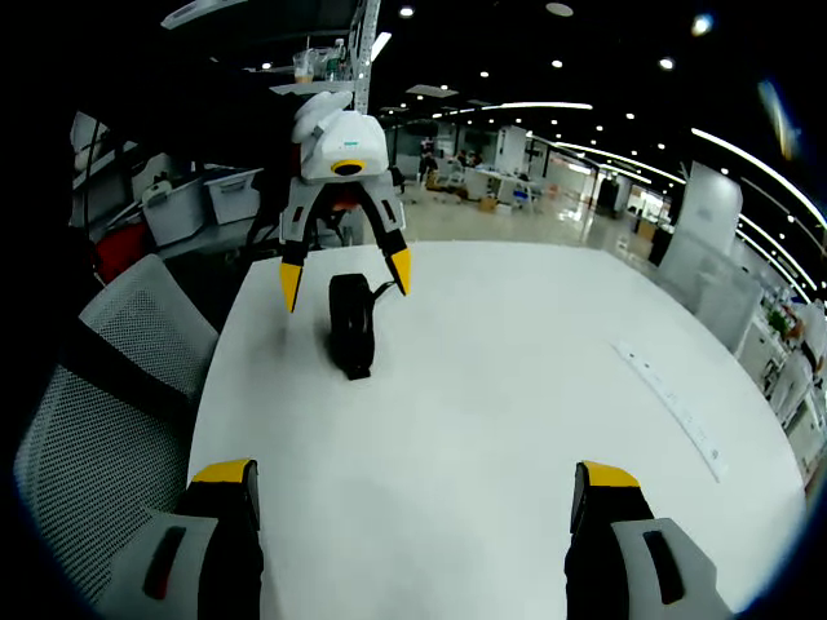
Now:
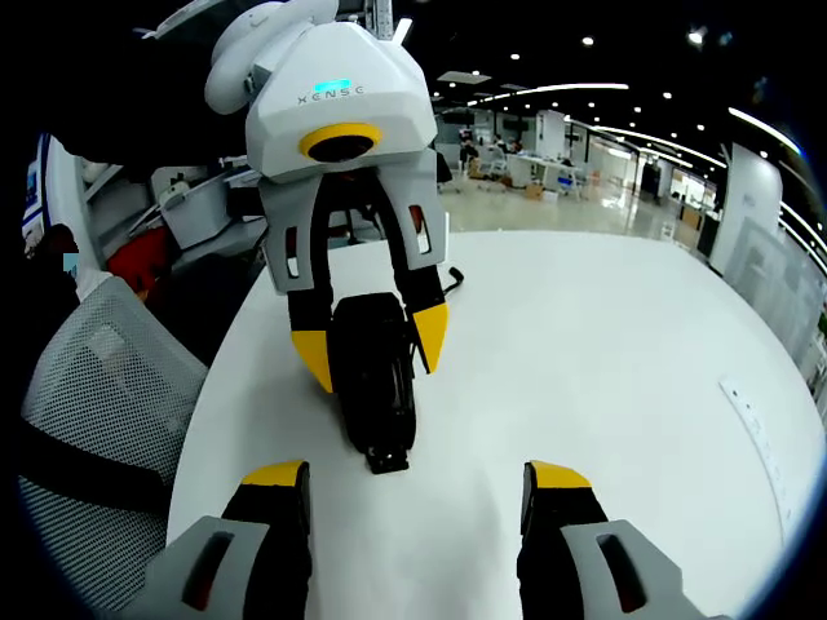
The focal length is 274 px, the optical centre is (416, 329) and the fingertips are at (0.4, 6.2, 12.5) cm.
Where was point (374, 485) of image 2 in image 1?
[346, 393]
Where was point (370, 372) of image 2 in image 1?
[352, 321]
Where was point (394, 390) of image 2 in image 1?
[364, 322]
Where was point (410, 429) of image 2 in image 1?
[371, 349]
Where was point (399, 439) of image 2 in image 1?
[364, 358]
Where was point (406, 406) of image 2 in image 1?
[370, 331]
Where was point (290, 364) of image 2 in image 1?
[285, 324]
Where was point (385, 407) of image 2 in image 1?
[357, 333]
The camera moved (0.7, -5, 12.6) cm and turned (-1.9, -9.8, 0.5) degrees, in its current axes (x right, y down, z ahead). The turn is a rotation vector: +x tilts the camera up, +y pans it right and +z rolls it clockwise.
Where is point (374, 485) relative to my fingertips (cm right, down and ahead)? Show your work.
In image 1: (346, 393)
Lens distortion: too large to triangulate
Estimated depth: about 15.5 cm
Right of the camera: about -2.7 cm
Down from the camera: about 10.0 cm
From the fingertips = (right, down, depth) - fingertips = (-2.7, 10.0, 15.5) - (0.4, 6.2, 12.5) = (-3.1, 3.8, 3.0) cm
Between the fingers? no
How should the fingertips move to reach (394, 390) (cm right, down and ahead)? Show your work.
In image 1: (364, 322)
Lens distortion: small
Corrected for the turn = (364, 322) rotated by (1.9, 9.8, -0.5) degrees = (411, 313)
Disparity in y = 313 - 390 = -77 px
Pixels from centre = 313 - 329 = -16 px
Depth = (focal length * move down - pixels from centre * move ahead) / disparity = (274 * (-5) - (-16) * 12.6) / (-77) = (-1370 - (-201.6)) / (-77) = -1168.4 / (-77) = 15.2 cm
Right of the camera = (x - centre x) * depth / focal length = (394 - 416) * 15.2 / 274 = -1.2 cm
Down from the camera = (y - centre y) * depth / focal length = (390 - 329) * 15.2 / 274 = 3.4 cm
From the fingertips = (right, down, depth) - fingertips = (-1.2, 3.4, 15.2) - (0.4, 6.2, 12.5) = (-1.6, -2.8, 2.7) cm
Between the fingers? no
